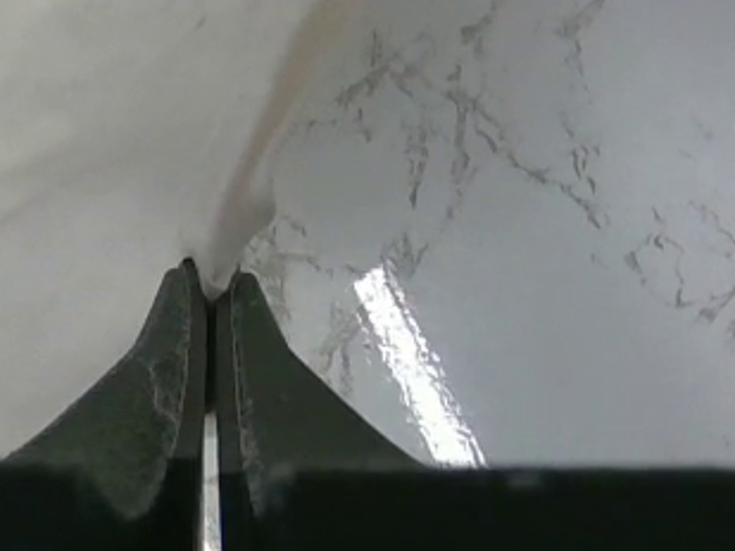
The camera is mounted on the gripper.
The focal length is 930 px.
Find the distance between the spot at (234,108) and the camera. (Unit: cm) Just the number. 30
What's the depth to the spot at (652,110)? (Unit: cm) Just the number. 26
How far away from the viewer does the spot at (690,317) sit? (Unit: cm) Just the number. 27
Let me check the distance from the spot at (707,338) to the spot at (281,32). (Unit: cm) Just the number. 15
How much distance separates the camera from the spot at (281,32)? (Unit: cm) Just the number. 29
